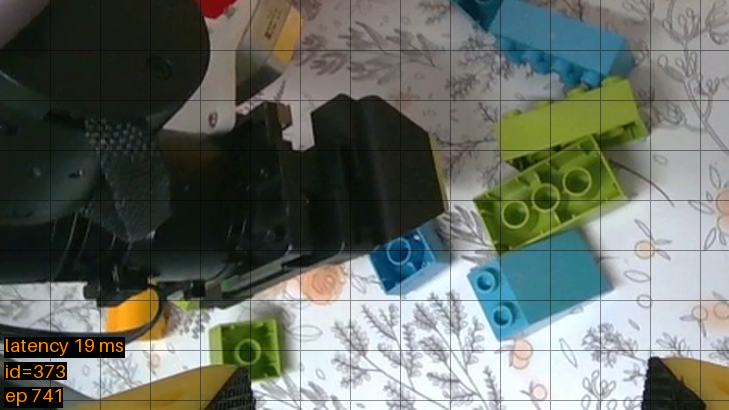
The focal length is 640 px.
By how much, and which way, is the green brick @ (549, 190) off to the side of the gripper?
right 2.0 inches
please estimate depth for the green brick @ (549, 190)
11.5 inches
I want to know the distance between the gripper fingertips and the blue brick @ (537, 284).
7.2 inches
